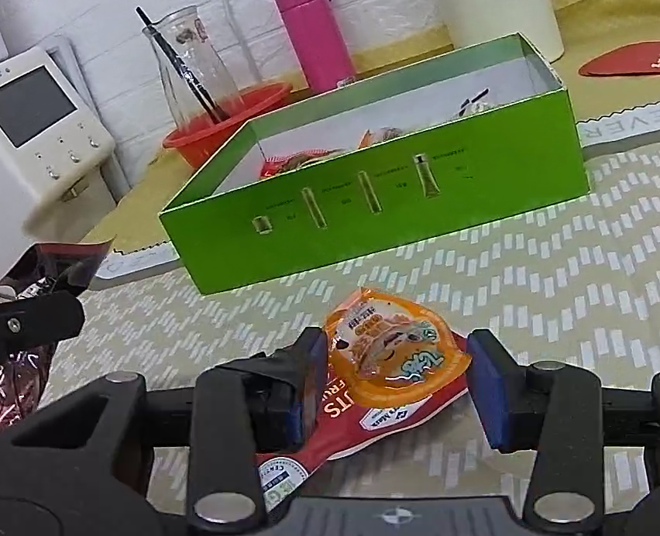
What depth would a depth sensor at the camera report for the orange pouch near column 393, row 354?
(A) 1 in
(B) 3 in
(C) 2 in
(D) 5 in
D
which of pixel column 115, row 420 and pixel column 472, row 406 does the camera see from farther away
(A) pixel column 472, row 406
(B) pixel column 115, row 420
A
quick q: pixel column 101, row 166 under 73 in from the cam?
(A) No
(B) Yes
B
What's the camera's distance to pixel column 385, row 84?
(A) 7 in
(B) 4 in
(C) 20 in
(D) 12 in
C
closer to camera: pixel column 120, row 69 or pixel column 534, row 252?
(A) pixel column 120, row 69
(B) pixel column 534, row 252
B
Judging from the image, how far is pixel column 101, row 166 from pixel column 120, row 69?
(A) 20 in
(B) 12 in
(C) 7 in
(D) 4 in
C
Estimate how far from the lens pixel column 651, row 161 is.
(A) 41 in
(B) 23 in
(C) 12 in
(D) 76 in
C
